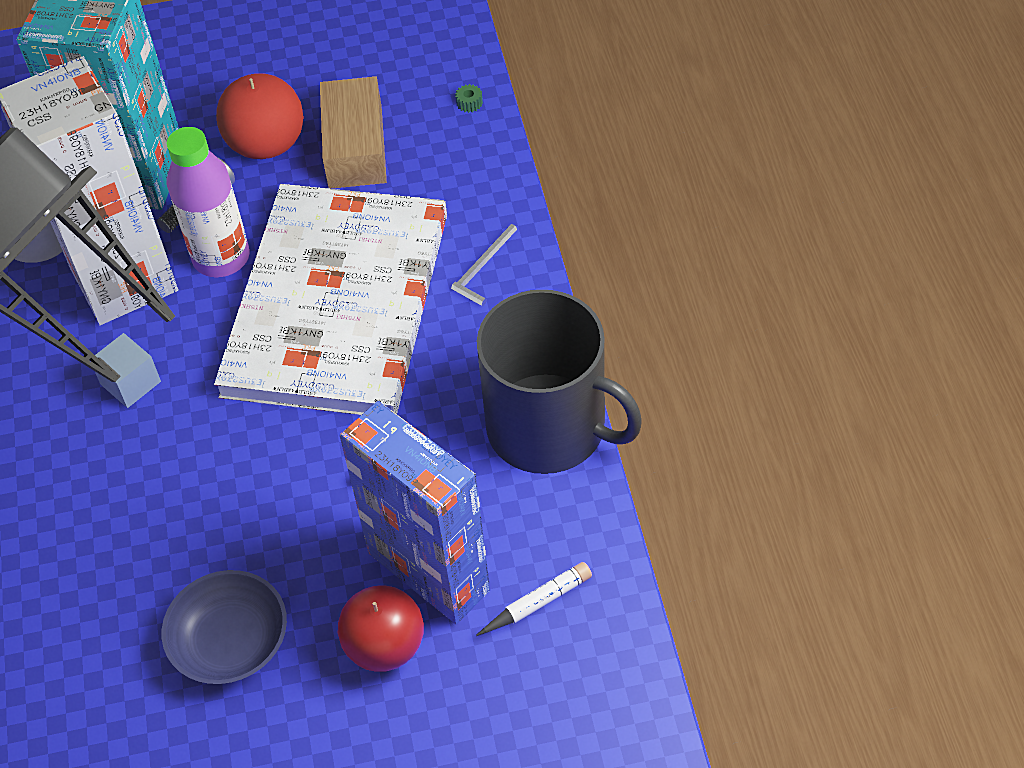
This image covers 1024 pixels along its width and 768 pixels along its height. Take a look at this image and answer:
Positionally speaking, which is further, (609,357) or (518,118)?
(609,357)

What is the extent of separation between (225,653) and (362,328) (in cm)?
28.7

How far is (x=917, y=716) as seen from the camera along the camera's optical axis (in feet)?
6.378

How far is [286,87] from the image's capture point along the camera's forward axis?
4.651ft

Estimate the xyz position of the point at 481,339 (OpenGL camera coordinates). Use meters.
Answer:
(-0.022, 0.032, -1.195)

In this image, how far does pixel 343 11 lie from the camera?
155.2cm

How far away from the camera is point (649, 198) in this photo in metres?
2.417

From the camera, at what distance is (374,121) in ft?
4.654

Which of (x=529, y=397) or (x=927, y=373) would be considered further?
(x=927, y=373)

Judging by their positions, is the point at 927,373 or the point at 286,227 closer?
the point at 286,227

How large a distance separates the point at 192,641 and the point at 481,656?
0.680 ft

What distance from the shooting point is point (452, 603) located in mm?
1156

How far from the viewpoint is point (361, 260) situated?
4.445 feet

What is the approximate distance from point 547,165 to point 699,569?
70.7cm

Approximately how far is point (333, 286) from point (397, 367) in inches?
3.90

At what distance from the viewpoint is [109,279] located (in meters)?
1.319

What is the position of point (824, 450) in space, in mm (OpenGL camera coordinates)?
(408, -87, -2158)
